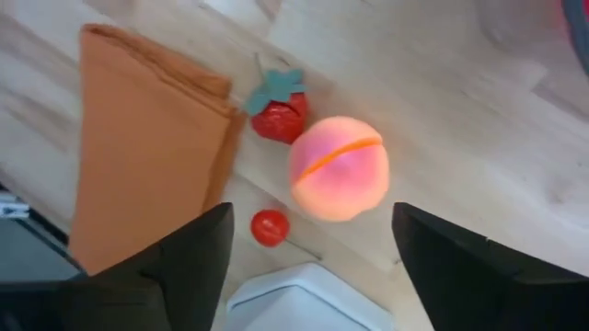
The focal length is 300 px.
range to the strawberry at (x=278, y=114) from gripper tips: 6.4 centimeters
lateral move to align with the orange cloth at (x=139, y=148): 12.0 centimeters to the left
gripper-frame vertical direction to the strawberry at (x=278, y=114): up
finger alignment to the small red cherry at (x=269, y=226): 2.7 centimeters to the left, then 5.0 centimeters down
